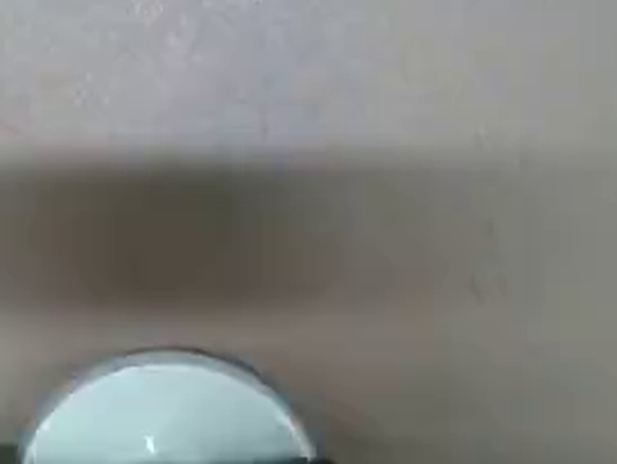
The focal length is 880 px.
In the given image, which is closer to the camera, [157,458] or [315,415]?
[157,458]

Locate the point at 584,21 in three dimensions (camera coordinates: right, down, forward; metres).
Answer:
(0.052, -0.040, 0.174)

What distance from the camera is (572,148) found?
177mm

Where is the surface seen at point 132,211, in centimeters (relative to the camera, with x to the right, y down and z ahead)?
(-3.4, -0.4, 16.7)

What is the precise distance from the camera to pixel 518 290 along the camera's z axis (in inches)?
7.07

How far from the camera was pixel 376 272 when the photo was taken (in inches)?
6.90

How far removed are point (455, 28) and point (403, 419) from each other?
0.254ft

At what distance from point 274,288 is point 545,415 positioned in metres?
0.06

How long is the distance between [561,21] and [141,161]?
0.08m

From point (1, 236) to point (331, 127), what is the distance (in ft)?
0.22

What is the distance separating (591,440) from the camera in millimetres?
186

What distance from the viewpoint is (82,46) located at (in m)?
0.16

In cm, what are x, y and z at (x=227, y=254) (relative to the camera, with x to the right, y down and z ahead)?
(-1.6, 0.4, 17.1)

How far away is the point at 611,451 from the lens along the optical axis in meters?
0.19

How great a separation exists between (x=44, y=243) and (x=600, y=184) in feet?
0.36

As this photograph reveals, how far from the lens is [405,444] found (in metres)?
0.18

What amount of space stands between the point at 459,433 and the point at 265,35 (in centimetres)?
8.8

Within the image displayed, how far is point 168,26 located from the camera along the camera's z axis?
16.3cm

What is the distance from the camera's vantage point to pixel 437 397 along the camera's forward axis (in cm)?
18.0
